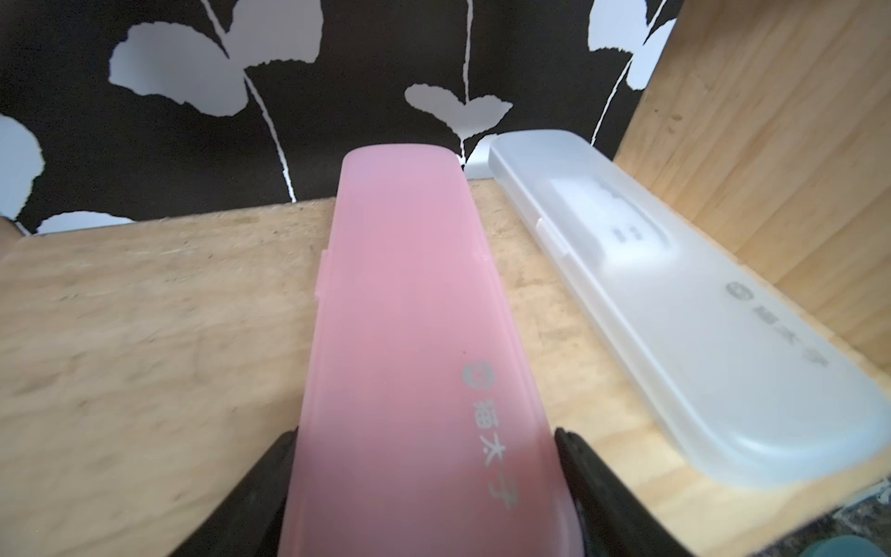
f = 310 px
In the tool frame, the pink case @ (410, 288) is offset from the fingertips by 0.011 m left, 0.026 m up and 0.046 m forward.
